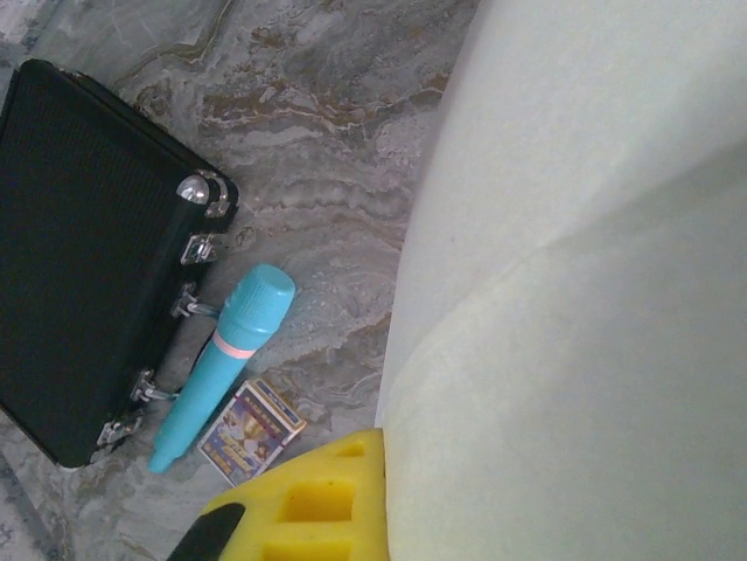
Query: Moving the black case at (82, 234) away from the photo's centre by pulling: which side is the puller on, right or left?
Result: Left
Query: With x growing to the right, is centre_x minus the black case at (82, 234)'s x less than zero?
Result: No
